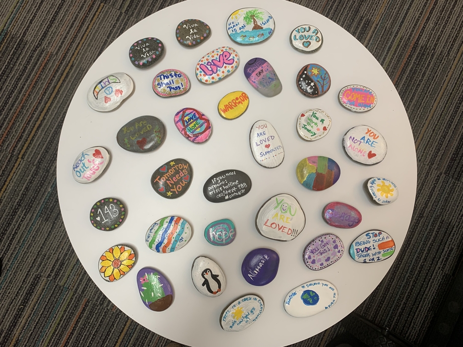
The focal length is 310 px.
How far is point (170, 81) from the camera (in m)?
0.660
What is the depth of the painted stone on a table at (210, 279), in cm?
64.1
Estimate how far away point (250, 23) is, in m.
0.674
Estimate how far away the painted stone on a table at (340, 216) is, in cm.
64.4
